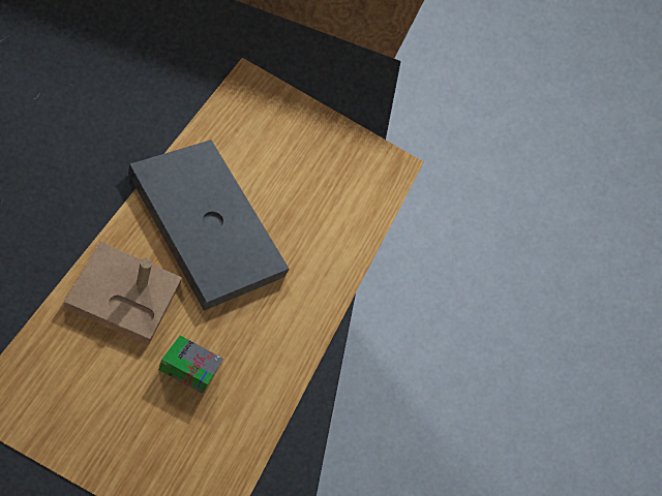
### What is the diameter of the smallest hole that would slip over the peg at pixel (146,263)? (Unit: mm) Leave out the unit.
13

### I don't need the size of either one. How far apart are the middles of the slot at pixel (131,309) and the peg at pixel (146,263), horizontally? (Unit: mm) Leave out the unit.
34

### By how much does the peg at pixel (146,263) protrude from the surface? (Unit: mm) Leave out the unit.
48

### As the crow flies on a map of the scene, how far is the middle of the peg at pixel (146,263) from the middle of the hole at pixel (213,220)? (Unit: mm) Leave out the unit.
120

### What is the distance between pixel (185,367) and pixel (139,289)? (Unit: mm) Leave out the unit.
108

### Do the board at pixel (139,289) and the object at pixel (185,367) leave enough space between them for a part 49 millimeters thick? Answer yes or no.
No.

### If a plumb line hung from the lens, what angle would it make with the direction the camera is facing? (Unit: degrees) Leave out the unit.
35

